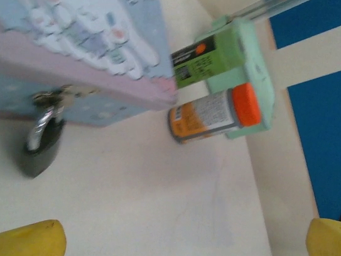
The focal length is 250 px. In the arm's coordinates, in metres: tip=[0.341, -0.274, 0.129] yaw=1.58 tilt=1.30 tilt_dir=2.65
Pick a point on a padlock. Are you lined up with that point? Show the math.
Padlock: at (41, 150)
Where the gripper would land if lowered straight down: (20, 249)
Gap right in the picture ≈ -0.021 m (as if seen from straight overhead; perspective puts the point's pixel right of the landing spot)
Gap up in the picture ≈ 0.047 m
Picture right, in the arm's axes = (cos(yaw), sin(yaw)) = (cos(1.58), sin(1.58)) = (-0.009, 1.000)
Picture up, in the arm's axes = (-sin(yaw), cos(yaw)) = (-1.000, -0.009)
Move = gap right × picture right + gap up × picture up = -0.021 × (-0.009, 1.000) + 0.047 × (-1.000, -0.009) = (-0.047, -0.021) m
New position = tip + move = (0.341, -0.274) + (-0.047, -0.021) = (0.294, -0.295) m
Distance to move = √((-0.047)² + (-0.021)²) = 0.051 m
Lined up (within 0.02 m)? 0.051 ≥ 0.02, so no
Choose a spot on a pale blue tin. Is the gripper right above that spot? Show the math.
Pale blue tin: at (75, 46)
Where the gripper would land if lowered straight down: (20, 249)
Gap right in the picture ≈ -0.044 m (as if seen from straight overhead; perspective puts the point's pixel right of the landing spot)
Gap up in the picture ≈ 0.078 m
Picture right, in the arm's axes = (cos(yaw), sin(yaw)) = (cos(1.58), sin(1.58)) = (-0.009, 1.000)
Picture up, in the arm's axes = (-sin(yaw), cos(yaw)) = (-1.000, -0.009)
Move = gap right × picture right + gap up × picture up = -0.044 × (-0.009, 1.000) + 0.078 × (-1.000, -0.009) = (-0.078, -0.045) m
New position = tip + move = (0.341, -0.274) + (-0.078, -0.045) = (0.263, -0.319) m
Distance to move = √((-0.078)² + (-0.045)²) = 0.090 m
Lined up (within 0.02 m)? 0.090 ≥ 0.02, so no
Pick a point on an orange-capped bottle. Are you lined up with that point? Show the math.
Orange-capped bottle: at (209, 112)
Where the gripper would land if lowered straight down: (20, 249)
Gap right in the picture ≈ 0.135 m
Gap up in the picture ≈ 0.161 m
Picture right, in the arm's axes = (cos(yaw), sin(yaw)) = (cos(1.58), sin(1.58)) = (-0.009, 1.000)
Picture up, in the arm's axes = (-sin(yaw), cos(yaw)) = (-1.000, -0.009)
Move = gap right × picture right + gap up × picture up = 0.135 × (-0.009, 1.000) + 0.161 × (-1.000, -0.009) = (-0.162, 0.134) m
New position = tip + move = (0.341, -0.274) + (-0.162, 0.134) = (0.179, -0.140) m
Distance to move = √((-0.162)² + 0.134²) = 0.210 m
Lined up (within 0.02 m)? 0.210 ≥ 0.02, so no
